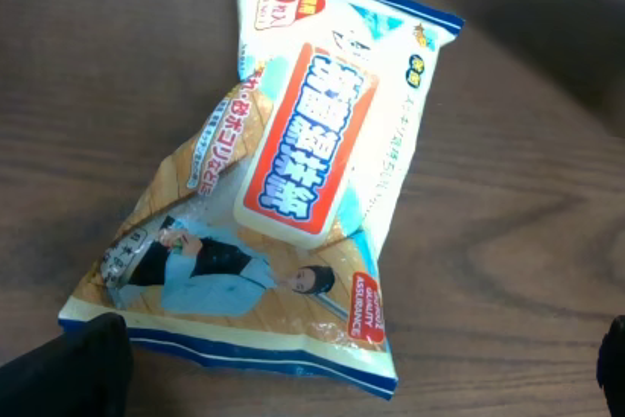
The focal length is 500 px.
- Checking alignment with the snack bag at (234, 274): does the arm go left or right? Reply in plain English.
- To reach the snack bag at (234, 274), the hand has to go left.
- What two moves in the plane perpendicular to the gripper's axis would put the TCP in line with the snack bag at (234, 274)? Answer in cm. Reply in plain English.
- The alignment correction needed for the snack bag at (234, 274) in the end effector's frame is 5.2 centimetres left and 5.7 centimetres down.
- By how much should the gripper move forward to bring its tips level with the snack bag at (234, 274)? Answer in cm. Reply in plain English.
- The forward offset of the snack bag at (234, 274) from the gripper's fingertips along the gripper's pointing direction is 9.3 centimetres.
